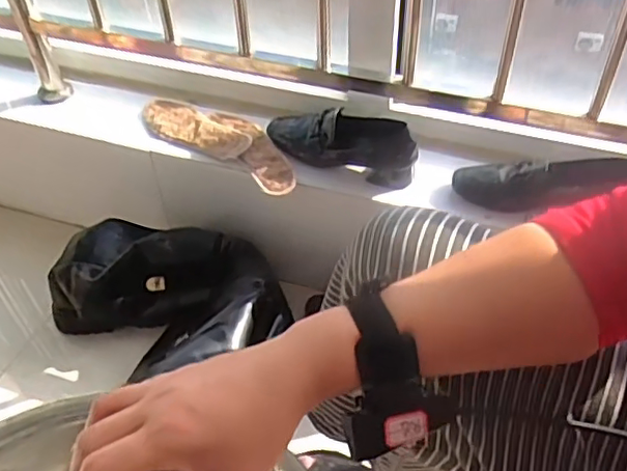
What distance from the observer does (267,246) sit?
1049mm

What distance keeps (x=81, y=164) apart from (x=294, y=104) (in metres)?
0.412

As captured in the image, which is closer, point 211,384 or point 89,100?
point 211,384

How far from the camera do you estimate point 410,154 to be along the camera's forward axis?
89.6cm

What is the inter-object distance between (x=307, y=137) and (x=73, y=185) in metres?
0.509

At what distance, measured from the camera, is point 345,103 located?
1.019 meters

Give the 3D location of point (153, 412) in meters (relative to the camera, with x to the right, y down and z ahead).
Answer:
(-0.088, 0.098, 0.338)

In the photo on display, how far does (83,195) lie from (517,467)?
1010 millimetres

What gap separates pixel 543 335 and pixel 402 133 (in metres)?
0.571

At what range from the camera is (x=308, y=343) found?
0.360 meters

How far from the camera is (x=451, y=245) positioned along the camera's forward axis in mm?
428

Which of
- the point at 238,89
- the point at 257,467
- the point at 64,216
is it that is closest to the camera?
the point at 257,467

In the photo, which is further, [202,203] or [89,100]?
[89,100]

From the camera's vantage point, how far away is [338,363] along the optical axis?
0.354 meters

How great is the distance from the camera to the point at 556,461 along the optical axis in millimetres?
402

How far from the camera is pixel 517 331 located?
0.357 meters

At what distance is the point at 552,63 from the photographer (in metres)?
0.990

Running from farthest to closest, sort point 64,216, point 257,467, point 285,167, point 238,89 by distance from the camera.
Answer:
1. point 64,216
2. point 238,89
3. point 285,167
4. point 257,467

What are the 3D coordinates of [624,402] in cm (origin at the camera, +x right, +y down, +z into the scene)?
(20.9, 11.2, 39.4)

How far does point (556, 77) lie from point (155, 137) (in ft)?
2.234

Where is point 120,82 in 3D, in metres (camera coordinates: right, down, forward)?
(-0.368, -0.293, 1.173)

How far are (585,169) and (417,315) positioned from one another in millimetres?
597

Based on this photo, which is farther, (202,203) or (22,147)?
(22,147)
